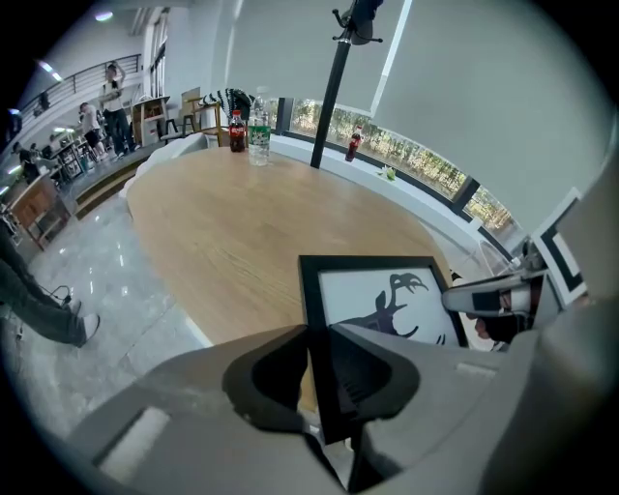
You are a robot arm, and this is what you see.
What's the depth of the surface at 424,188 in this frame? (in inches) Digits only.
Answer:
34.7
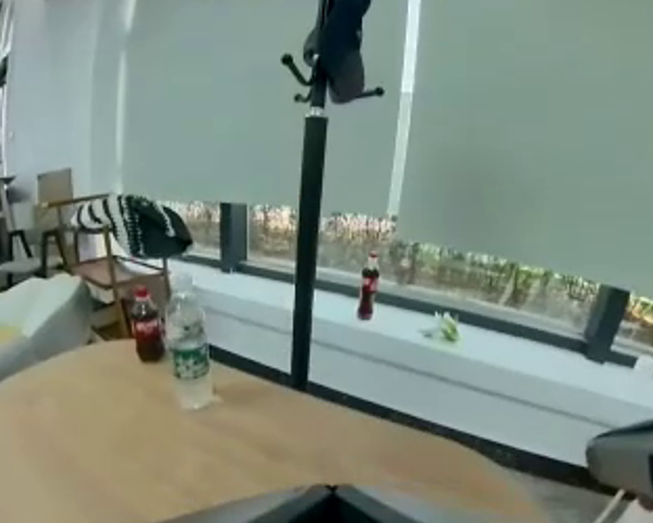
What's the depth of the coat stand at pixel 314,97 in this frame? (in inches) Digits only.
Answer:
26.2
